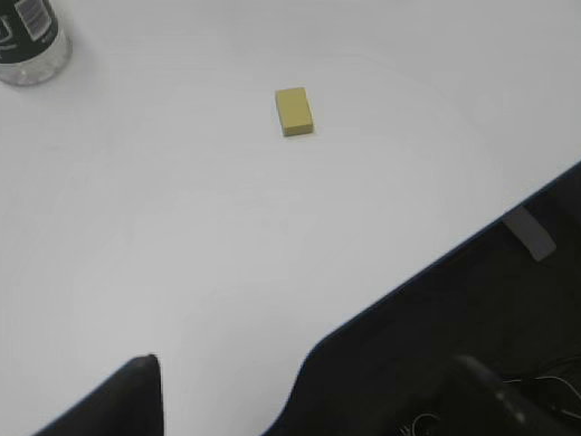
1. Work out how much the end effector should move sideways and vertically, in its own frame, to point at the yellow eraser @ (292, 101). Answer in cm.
left: 0.2, up: 3.5
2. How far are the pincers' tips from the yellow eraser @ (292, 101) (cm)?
29.4
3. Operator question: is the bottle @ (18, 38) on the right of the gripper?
No.
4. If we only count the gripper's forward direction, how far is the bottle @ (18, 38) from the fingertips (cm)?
28.1
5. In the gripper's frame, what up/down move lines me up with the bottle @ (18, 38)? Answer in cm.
up: 7.4
